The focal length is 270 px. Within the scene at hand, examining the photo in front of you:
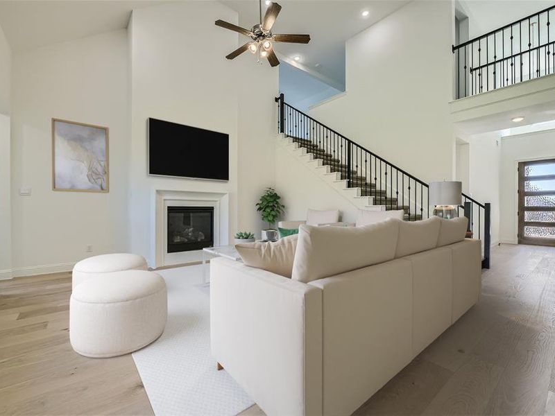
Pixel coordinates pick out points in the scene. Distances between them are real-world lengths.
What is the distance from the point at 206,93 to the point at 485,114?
482cm

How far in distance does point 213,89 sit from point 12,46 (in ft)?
9.18

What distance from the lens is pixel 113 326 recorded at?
1.74m

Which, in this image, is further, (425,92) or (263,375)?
(425,92)

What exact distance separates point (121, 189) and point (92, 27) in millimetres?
2487

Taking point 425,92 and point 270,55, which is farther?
point 425,92

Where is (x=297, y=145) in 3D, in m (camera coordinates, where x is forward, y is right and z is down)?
(5.99, 0.43, -1.39)

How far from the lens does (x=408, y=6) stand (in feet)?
18.2

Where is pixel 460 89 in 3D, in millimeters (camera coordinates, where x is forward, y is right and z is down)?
(5616, 3748, -2423)

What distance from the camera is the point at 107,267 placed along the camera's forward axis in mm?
2513

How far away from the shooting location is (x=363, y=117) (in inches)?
248

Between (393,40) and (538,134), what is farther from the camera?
(538,134)

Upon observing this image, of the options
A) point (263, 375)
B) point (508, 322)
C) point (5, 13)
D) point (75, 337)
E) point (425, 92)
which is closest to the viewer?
point (263, 375)

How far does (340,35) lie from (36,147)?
6.62 metres

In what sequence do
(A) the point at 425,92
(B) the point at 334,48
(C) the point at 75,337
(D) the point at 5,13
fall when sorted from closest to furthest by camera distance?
(C) the point at 75,337
(D) the point at 5,13
(A) the point at 425,92
(B) the point at 334,48

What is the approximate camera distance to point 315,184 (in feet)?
18.5

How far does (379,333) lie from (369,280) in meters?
0.31

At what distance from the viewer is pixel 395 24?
575cm

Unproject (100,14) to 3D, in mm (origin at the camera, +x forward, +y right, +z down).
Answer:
(3732, -2556, -2798)

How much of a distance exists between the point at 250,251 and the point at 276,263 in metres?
0.15

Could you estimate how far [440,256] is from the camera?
2020 millimetres

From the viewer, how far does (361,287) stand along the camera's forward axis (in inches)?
50.7

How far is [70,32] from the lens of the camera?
12.2ft
